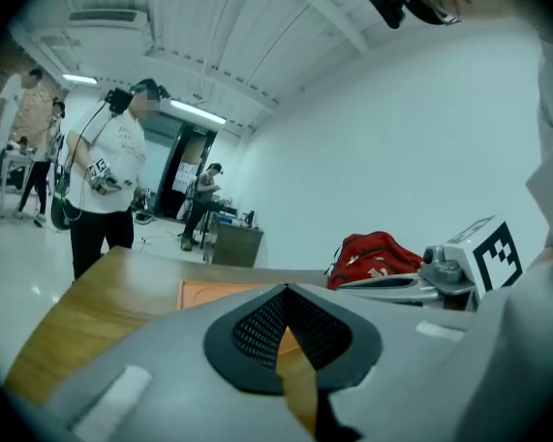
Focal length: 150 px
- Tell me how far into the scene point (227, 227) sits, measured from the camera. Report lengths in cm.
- Estimated at 137 cm.
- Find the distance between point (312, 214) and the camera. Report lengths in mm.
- The camera is 1048 mm from point (312, 214).
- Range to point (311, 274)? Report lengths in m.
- Maybe 0.68 m.
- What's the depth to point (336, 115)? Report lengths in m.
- Looks like 1.02 m.
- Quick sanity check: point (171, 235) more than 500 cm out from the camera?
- no
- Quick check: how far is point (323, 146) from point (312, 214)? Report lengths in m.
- About 0.58 m apart.
